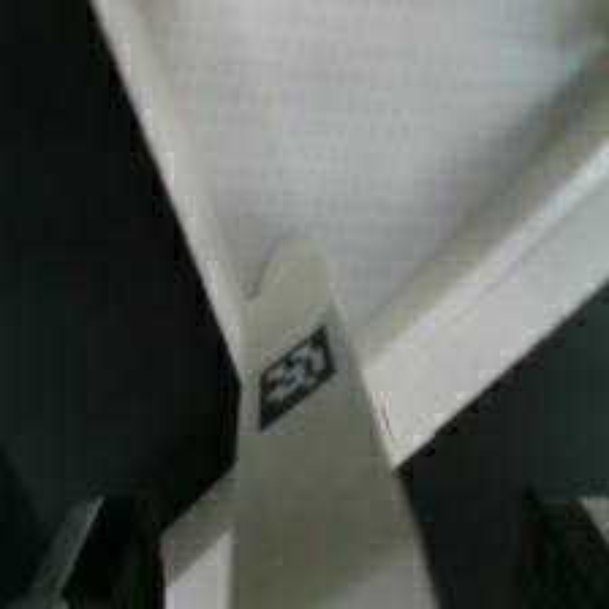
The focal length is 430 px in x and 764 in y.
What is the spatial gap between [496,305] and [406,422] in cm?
4.3

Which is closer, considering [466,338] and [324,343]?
[324,343]

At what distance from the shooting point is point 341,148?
180mm

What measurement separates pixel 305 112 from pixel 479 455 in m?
0.126

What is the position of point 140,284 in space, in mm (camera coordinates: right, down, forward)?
(-72, -4, 185)

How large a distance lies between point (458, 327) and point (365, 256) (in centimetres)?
4.2

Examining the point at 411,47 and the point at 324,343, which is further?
the point at 411,47

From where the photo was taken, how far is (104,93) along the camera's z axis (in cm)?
17.1

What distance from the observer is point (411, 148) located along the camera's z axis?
0.597 feet

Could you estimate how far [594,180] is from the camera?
16.3 cm

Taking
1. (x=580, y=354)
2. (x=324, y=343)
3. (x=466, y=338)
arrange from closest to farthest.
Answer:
(x=324, y=343), (x=466, y=338), (x=580, y=354)

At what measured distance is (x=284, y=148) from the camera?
178 millimetres

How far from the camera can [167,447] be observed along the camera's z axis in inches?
7.81

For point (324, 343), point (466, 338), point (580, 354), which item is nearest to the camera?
point (324, 343)

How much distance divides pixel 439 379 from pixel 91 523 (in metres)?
0.132

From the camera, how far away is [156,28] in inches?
6.56

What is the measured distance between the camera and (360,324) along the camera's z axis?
19.2 cm

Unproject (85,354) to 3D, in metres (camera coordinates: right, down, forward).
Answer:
(-0.097, 0.014, 0.188)

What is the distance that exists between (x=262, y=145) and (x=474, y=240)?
0.090 meters

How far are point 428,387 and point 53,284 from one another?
15.8 centimetres

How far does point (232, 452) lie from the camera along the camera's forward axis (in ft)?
0.661

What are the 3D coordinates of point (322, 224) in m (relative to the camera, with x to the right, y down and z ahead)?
(0.006, -0.018, 0.184)
